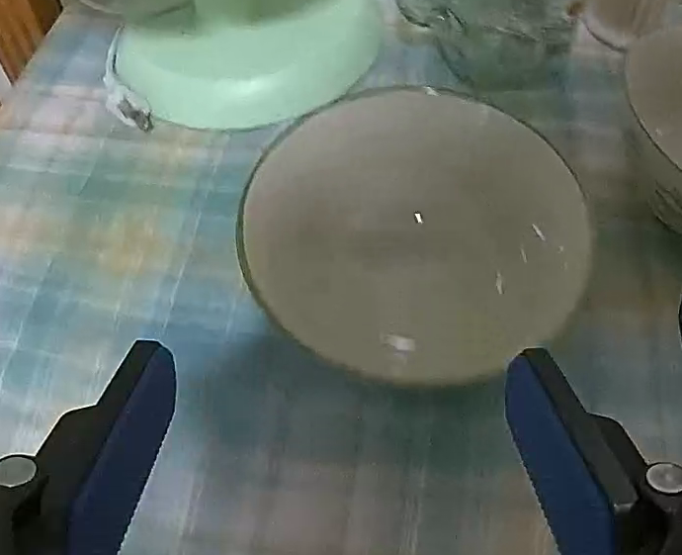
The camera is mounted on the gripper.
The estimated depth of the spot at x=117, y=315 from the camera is eleven inches.
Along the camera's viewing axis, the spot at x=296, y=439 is nine inches out.
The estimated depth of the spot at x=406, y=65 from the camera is fourteen inches.
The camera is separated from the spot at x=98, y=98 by thirteen inches.
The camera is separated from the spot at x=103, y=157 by twelve inches.
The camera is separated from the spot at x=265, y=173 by nine inches.
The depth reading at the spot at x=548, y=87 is thirteen inches.
